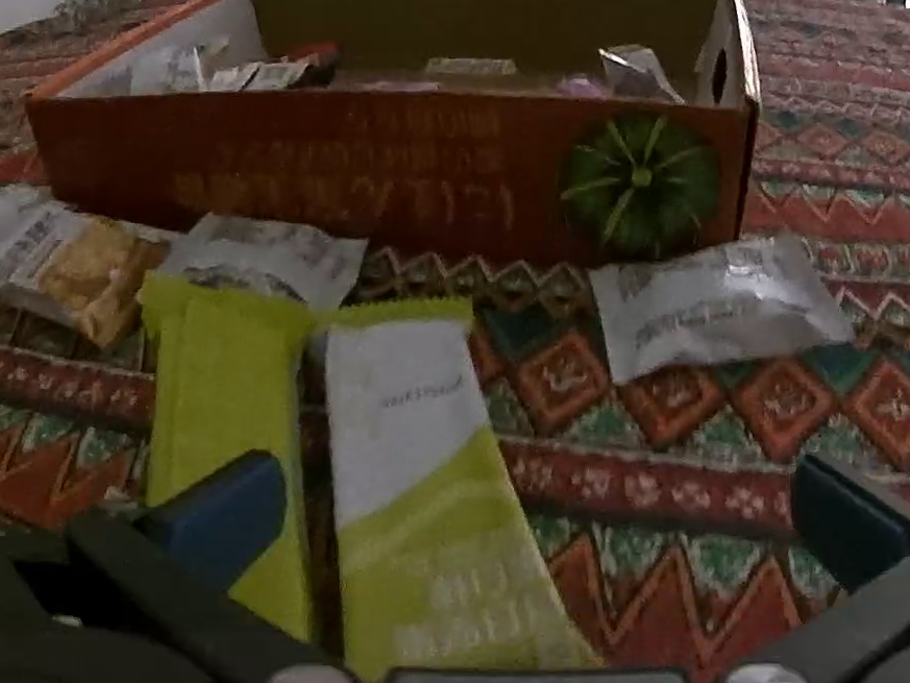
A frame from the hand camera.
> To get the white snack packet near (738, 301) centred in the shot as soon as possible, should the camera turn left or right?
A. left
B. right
B
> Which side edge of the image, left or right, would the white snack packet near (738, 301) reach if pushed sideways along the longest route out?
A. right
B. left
B
